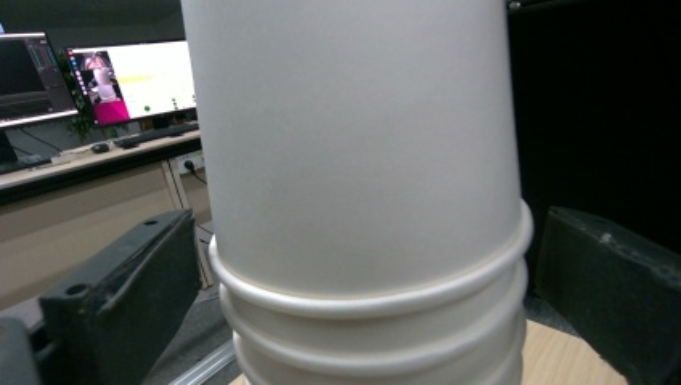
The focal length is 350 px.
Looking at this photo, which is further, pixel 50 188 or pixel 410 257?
pixel 50 188

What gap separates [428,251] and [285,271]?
0.02m

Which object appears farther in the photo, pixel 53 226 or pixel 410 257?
pixel 53 226

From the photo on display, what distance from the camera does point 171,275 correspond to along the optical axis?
0.251 ft

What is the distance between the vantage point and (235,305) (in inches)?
2.71

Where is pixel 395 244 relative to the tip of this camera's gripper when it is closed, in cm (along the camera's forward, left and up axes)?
(-5.9, 0.1, -0.1)

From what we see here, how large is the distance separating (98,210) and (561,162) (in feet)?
5.00

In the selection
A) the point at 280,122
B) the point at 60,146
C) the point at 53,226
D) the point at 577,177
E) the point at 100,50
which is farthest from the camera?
the point at 60,146

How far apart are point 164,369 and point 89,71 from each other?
4.344ft

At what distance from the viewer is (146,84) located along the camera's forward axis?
66.25 inches

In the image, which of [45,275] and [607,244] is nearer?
[607,244]

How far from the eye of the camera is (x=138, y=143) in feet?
4.99

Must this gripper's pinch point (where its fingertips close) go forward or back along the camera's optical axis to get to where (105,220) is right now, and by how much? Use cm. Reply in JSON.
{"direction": "forward", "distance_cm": 124.8}

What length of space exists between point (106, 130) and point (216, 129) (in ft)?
6.88

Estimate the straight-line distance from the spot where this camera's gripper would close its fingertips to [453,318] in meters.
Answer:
0.06

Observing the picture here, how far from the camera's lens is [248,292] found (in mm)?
63

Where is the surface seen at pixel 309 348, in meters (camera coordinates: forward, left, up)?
(0.061, 0.006, -0.027)

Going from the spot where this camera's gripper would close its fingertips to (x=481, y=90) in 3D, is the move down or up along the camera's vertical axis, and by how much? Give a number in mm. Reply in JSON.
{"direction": "up", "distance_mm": 24}

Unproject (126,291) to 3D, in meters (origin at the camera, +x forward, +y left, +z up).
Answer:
(0.061, 0.038, -0.017)

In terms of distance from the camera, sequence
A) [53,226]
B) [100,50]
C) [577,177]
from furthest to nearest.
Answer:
[100,50] > [53,226] > [577,177]

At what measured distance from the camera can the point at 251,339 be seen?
0.07m

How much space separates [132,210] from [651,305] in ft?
5.40

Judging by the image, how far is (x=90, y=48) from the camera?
154.1 cm

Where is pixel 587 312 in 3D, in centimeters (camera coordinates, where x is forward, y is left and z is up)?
(7.5, -5.3, -2.6)

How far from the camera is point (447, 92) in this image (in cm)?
5.2

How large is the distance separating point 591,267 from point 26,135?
2.18m

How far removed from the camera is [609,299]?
2.74 inches
